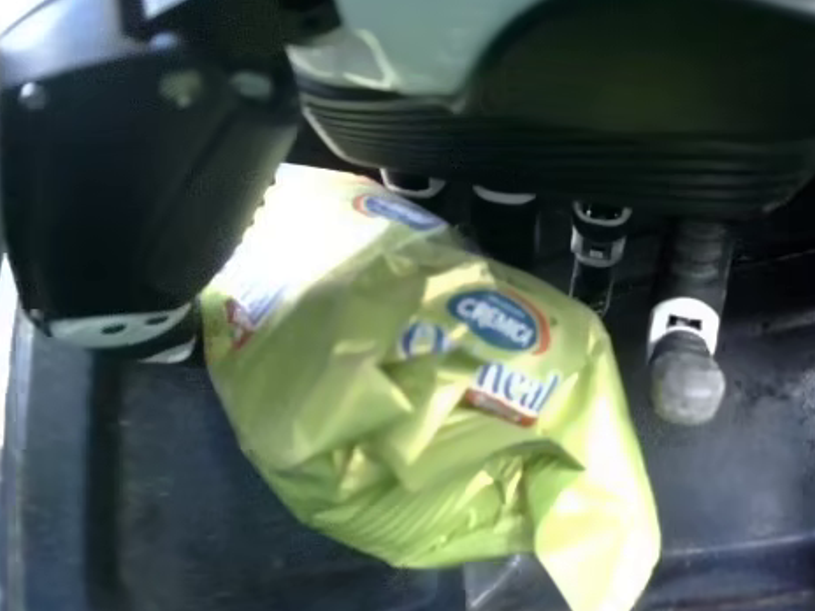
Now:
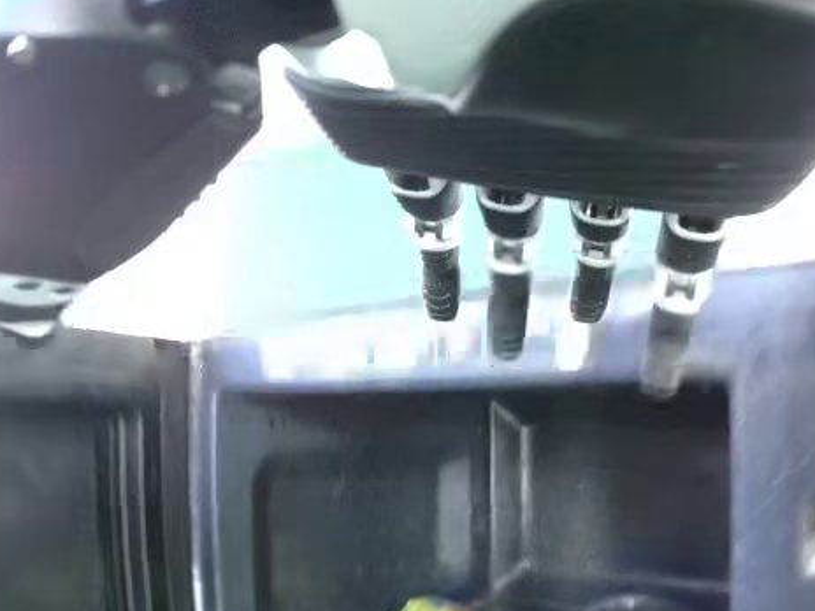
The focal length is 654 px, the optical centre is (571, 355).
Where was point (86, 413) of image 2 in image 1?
out of view
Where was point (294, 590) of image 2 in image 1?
[155, 571]
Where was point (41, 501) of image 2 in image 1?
out of view
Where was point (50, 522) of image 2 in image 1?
out of view
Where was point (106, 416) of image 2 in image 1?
out of view
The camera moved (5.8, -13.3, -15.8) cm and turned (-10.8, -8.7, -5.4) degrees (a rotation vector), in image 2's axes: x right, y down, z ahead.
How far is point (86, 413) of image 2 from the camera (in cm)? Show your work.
In image 1: out of view, so can't triangulate
Depth ≈ 28.2 cm
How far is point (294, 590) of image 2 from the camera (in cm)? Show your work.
In image 1: (155, 571)
Lens distortion: too large to triangulate
Depth ≈ 40.3 cm
